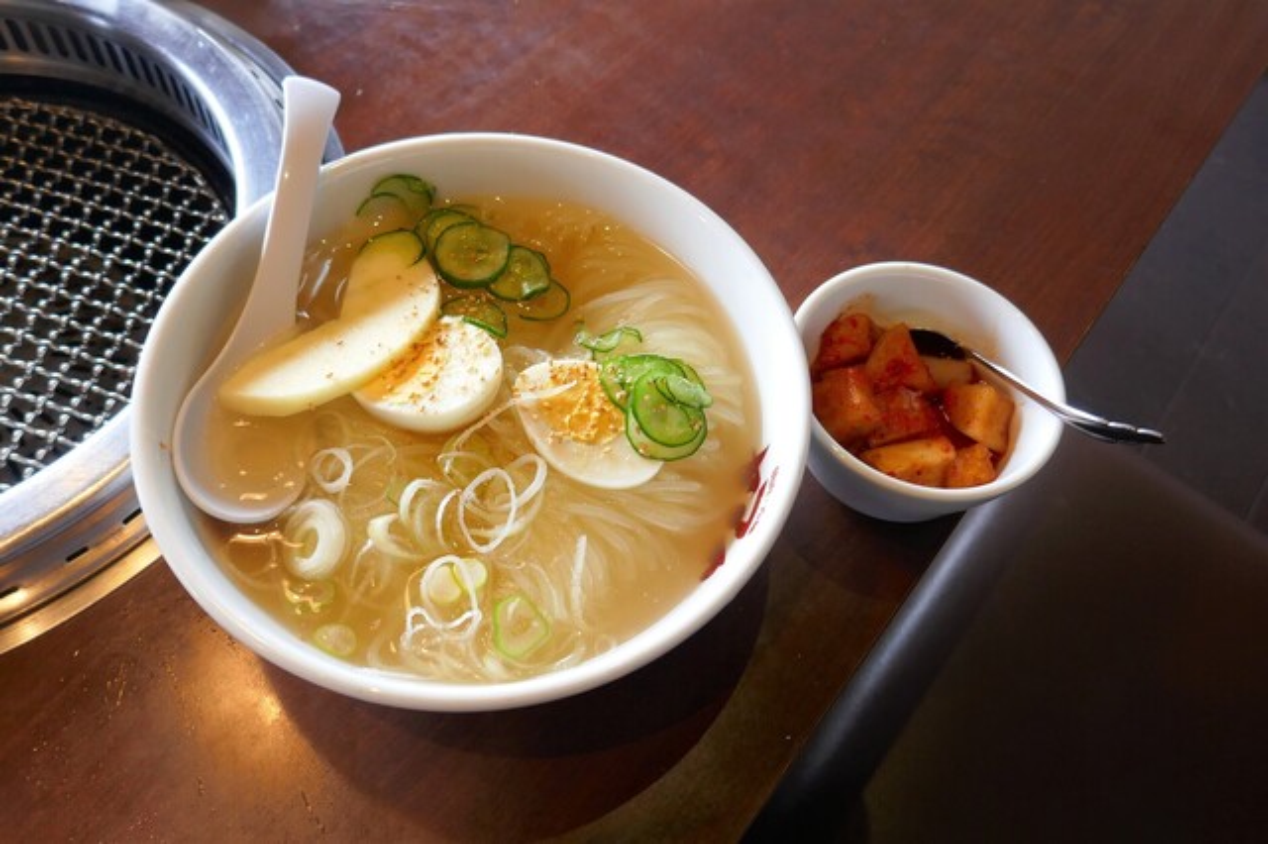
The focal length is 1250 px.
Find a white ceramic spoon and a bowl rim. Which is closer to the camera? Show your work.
White ceramic spoon: at (260, 306), depth: about 40.4 cm
Bowl rim: at (387, 680), depth: about 33.2 cm
Comparison: 33.2 < 40.4
Closer: bowl rim
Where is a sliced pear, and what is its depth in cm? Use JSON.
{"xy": [347, 337], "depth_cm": 41.6}
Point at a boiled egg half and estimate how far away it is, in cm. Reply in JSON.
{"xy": [579, 424], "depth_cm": 41.2}
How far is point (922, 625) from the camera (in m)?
0.566
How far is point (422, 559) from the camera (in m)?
0.399
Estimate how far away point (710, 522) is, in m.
0.408
